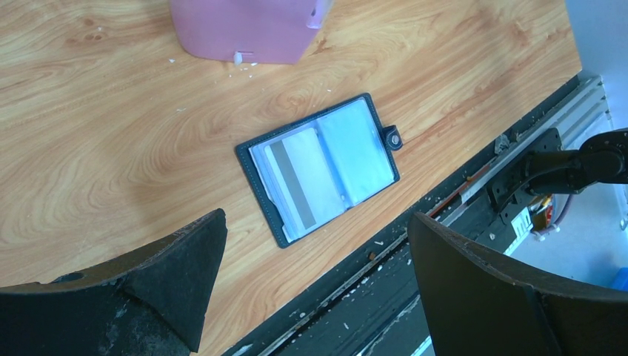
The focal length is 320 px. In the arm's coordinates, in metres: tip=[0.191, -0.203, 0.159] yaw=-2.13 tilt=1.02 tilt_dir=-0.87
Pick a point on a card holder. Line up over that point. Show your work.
Card holder: at (319, 166)
Going straight down, the gripper lands at: (240, 209)
Offset right in the picture ≈ 0.072 m
Offset up in the picture ≈ 0.040 m
Picture right, in the arm's axes = (cos(yaw), sin(yaw)) = (cos(-2.13), sin(-2.13)) = (-0.531, -0.848)
Picture up, in the arm's axes = (-sin(yaw), cos(yaw)) = (0.848, -0.531)
Move = offset right · picture right + offset up · picture up = 0.072 · (-0.531, -0.848) + 0.040 · (0.848, -0.531) = (-0.004, -0.082) m
New position = tip + move = (0.191, -0.203) + (-0.004, -0.082) = (0.187, -0.285) m
Distance to move = √((-0.004)² + (-0.082)²) = 0.082 m
Already lined up (within 0.02 m)? 0.082 ≥ 0.02, so no
